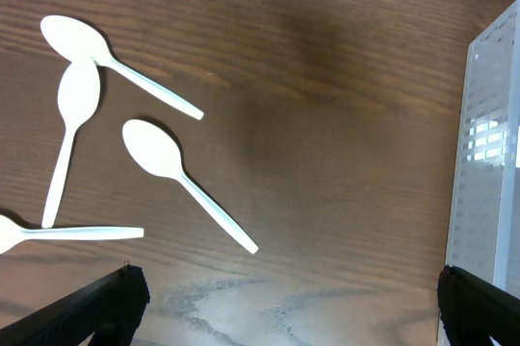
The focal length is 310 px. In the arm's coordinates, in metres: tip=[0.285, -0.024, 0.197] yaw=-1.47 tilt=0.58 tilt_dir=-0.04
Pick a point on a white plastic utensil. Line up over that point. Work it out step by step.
White plastic utensil: pixel (2, 234)
Where the gripper would land: (267, 233)
Error right in the image ≈ -0.238 m
Error up in the image ≈ -0.001 m
Image right, in the arm's axes = (cos(yaw), sin(yaw)) = (cos(-1.47), sin(-1.47)) = (0.101, -0.995)
Image up, in the arm's axes = (-sin(yaw), cos(yaw)) = (0.995, 0.101)
Move = error right × image right + error up × image up = -0.238 × (0.101, -0.995) + (-0.001) × (0.995, 0.101) = (-0.025, 0.237) m
Goal = tip + move = (0.285, -0.024) + (-0.025, 0.237) = (0.260, 0.213) m
Length of the move = √((-0.025)² + 0.237²) = 0.238 m
Lined up before moving (within 0.02 m)? 0.238 ≥ 0.02, so no
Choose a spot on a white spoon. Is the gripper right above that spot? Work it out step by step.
White spoon: pixel (152, 147)
Where the gripper would land: (267, 233)
Error right in the image ≈ -0.110 m
Error up in the image ≈ 0.082 m
Image right, in the arm's axes = (cos(yaw), sin(yaw)) = (cos(-1.47), sin(-1.47)) = (0.101, -0.995)
Image up, in the arm's axes = (-sin(yaw), cos(yaw)) = (0.995, 0.101)
Move = error right × image right + error up × image up = -0.110 × (0.101, -0.995) + 0.082 × (0.995, 0.101) = (0.070, 0.118) m
Goal = tip + move = (0.285, -0.024) + (0.070, 0.118) = (0.355, 0.094) m
Length of the move = √(0.070² + 0.118²) = 0.137 m
Lined up (within 0.02 m)? 0.137 ≥ 0.02, so no
